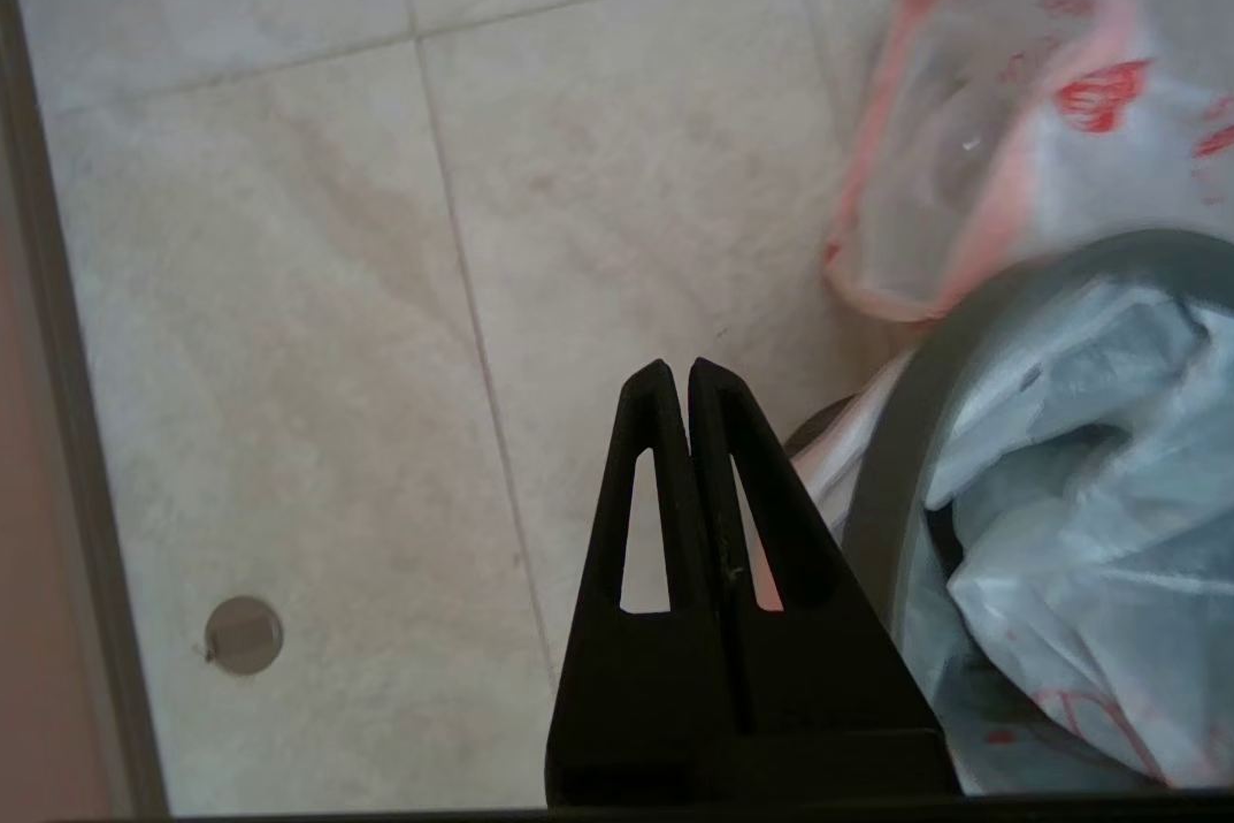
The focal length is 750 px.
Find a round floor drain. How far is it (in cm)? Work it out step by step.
Position in the image: (245, 631)
Edges: (243, 596), (243, 675)
Size in the image = 675 - 596 = 79 px
Real size ~ 6.1 cm
Distance = focal length * real size / size in the image = 750 * 6.1 / 79 = 57.9 cm
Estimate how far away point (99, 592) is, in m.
0.567
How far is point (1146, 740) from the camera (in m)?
0.314
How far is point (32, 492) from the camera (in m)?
0.536
